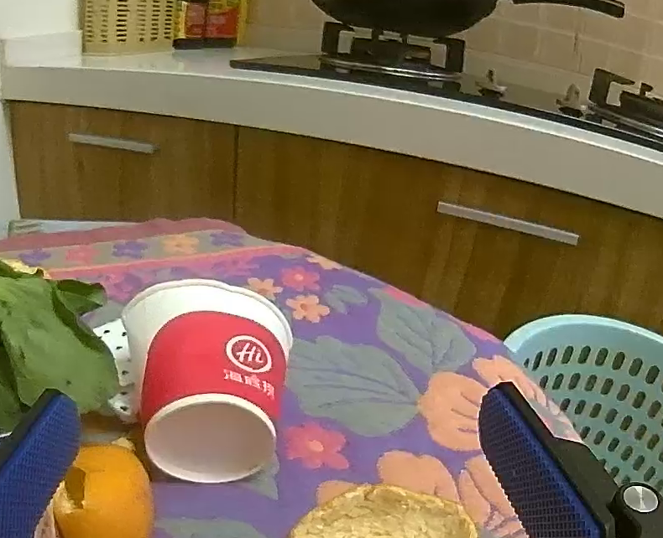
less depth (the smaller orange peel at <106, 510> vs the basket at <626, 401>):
the smaller orange peel
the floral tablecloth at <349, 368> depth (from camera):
274 millimeters
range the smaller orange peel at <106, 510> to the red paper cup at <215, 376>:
65 millimeters
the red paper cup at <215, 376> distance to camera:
185 millimeters
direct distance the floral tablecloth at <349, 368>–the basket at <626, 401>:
361 millimeters
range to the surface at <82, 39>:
714 millimeters
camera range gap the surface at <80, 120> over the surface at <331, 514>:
432 millimeters
